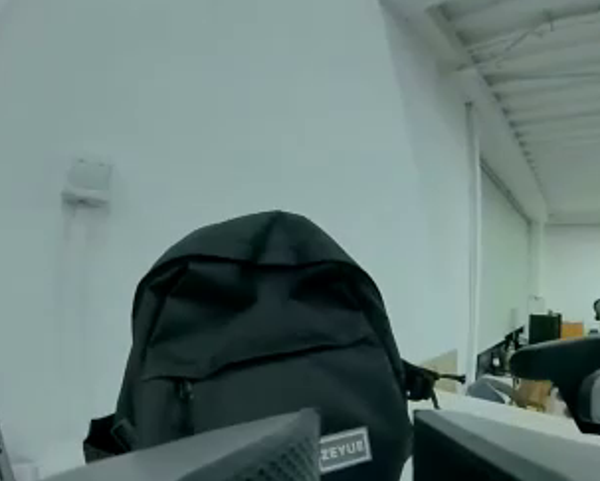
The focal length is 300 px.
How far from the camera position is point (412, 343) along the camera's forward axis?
120.7 cm

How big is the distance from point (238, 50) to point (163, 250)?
54.1 cm

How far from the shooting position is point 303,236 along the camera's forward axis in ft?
1.071

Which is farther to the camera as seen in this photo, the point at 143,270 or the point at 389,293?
the point at 389,293

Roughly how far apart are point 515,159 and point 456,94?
1.582m

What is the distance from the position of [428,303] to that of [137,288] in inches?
53.09

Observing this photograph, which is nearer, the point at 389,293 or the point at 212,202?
the point at 212,202

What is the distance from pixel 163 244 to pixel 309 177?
0.451m

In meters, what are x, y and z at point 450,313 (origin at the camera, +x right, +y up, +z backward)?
(0.842, -0.410, -1.503)

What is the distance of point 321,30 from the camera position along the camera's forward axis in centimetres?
95.2

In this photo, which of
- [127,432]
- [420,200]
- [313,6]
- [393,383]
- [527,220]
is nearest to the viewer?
[127,432]

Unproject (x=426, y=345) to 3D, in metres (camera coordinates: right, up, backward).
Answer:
(0.604, -0.509, -1.293)

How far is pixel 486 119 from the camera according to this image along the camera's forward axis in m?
2.175

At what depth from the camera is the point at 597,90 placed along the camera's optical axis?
1.527 meters

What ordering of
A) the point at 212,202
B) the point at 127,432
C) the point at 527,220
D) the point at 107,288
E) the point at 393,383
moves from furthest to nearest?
the point at 527,220
the point at 212,202
the point at 107,288
the point at 393,383
the point at 127,432

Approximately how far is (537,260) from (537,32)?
351.1 centimetres

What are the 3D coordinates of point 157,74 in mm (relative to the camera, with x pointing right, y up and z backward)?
(-317, 360, -608)

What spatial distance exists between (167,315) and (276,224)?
148 millimetres

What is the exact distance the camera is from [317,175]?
90.1 cm

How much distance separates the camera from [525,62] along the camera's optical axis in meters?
1.605

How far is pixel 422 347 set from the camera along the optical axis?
4.158ft

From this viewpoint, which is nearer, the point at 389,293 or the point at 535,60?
the point at 389,293

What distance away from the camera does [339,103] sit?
98.6 cm
